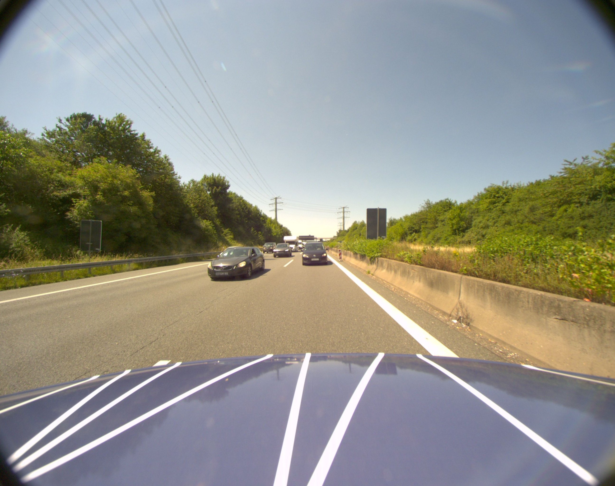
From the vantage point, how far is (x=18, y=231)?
13812 millimetres

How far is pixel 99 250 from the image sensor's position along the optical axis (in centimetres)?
1395

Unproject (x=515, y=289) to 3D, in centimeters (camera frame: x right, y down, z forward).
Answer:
(322, 69, 337)

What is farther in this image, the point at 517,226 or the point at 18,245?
the point at 517,226

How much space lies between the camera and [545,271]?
3.36m

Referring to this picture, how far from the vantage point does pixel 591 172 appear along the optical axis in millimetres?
23044

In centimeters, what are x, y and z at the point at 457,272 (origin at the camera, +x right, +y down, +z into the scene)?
(341, 61, 495)

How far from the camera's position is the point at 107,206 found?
16459mm

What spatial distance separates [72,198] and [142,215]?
4.45 metres

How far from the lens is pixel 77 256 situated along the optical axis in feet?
49.5

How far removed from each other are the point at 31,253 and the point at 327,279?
59.2ft

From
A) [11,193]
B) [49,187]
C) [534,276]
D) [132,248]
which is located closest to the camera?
[534,276]

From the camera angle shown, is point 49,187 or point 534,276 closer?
point 534,276

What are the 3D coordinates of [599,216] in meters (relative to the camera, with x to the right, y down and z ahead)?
(27.13, -2.74, 20.15)

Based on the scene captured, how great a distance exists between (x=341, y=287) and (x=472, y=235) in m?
36.9

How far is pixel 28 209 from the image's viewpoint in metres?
14.2

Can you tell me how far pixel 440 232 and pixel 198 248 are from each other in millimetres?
44285

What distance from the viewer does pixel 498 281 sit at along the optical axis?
3.66 m

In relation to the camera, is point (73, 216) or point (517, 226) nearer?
point (73, 216)

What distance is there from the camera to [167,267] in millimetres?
17234

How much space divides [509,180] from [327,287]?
4130 centimetres

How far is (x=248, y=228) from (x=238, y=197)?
10.2m

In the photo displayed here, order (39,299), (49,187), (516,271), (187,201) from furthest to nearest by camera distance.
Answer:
(187,201)
(49,187)
(39,299)
(516,271)
